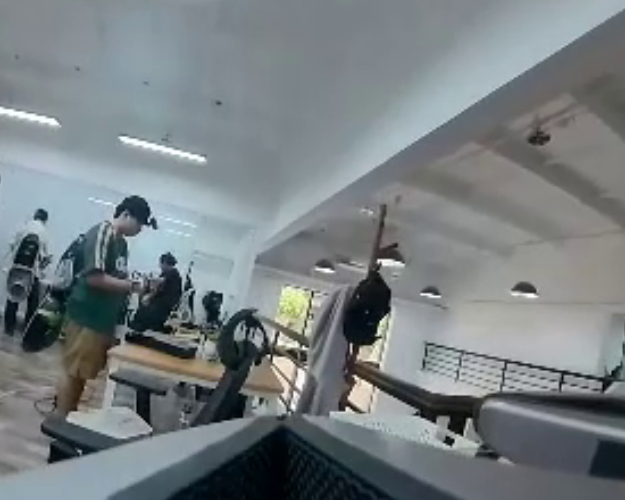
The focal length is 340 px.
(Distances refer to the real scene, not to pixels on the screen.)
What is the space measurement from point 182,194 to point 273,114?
6.582 feet

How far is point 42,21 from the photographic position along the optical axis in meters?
2.786

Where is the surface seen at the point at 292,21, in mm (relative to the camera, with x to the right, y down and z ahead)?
(-153, -2107, 2818)

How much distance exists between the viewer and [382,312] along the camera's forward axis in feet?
4.100

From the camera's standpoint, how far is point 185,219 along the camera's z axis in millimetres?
5292

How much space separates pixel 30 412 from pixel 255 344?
2.117 m

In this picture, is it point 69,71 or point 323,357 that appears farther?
point 69,71

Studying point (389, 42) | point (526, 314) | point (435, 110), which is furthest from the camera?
point (526, 314)

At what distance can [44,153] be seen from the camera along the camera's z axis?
4425 mm

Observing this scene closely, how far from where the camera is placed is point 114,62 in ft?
11.839

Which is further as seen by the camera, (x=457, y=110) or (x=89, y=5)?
(x=89, y=5)

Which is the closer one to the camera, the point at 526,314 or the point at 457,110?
the point at 457,110

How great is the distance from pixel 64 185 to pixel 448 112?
545.4cm

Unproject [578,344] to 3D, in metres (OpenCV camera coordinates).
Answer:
(4.998, 1.730, 5.524)

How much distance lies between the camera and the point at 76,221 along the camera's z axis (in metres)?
4.562

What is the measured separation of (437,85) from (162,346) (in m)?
2.158

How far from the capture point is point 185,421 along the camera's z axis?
2.579m

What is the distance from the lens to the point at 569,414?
113mm

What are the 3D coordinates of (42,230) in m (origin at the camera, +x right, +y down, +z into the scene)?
(-3.298, -0.248, 3.463)

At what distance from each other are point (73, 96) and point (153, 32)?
8.036 feet

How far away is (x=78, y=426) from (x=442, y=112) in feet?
5.985

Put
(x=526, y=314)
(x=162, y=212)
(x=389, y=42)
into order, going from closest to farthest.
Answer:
(x=389, y=42) < (x=162, y=212) < (x=526, y=314)

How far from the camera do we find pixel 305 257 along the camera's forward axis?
625.6cm
